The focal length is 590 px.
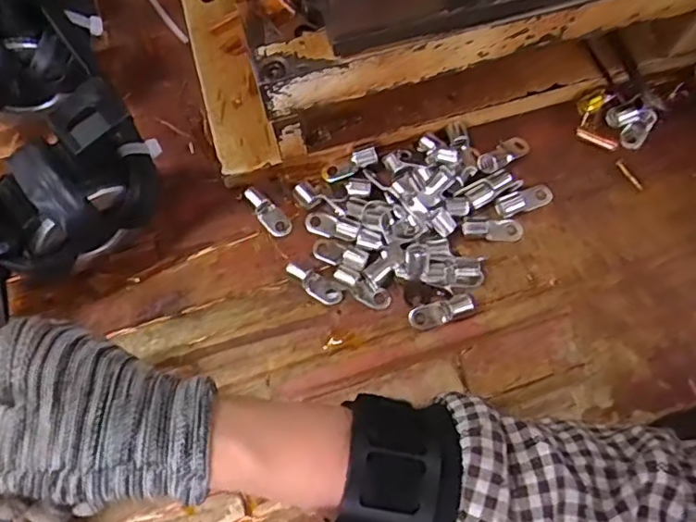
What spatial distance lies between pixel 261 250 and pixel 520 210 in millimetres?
140

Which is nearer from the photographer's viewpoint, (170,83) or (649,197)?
(649,197)

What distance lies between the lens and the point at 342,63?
0.850ft

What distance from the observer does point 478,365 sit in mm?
295

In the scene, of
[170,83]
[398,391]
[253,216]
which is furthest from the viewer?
[170,83]

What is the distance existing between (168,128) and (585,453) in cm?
27.5

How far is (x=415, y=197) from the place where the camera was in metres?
0.314

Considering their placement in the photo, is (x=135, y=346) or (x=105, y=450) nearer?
(x=105, y=450)

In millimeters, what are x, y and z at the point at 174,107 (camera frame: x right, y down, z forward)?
(-103, -91, 352)

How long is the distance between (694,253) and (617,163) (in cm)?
6.1

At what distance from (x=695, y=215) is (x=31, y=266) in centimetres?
33.3

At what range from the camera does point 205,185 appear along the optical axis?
1.101 ft

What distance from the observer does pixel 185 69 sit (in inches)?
14.12

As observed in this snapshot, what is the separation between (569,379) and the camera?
0.956 feet

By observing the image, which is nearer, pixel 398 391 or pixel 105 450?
pixel 105 450

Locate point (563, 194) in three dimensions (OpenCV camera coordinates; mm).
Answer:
(117, -36, 322)

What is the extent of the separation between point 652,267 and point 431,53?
0.159 m

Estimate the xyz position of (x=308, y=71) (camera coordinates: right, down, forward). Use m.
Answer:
(-0.017, -0.082, 0.259)

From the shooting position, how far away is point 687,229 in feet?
1.021

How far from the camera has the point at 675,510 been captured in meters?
0.212

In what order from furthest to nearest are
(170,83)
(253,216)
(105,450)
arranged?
(170,83) → (253,216) → (105,450)

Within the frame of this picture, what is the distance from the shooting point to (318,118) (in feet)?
1.069

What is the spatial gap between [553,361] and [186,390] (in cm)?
17.7
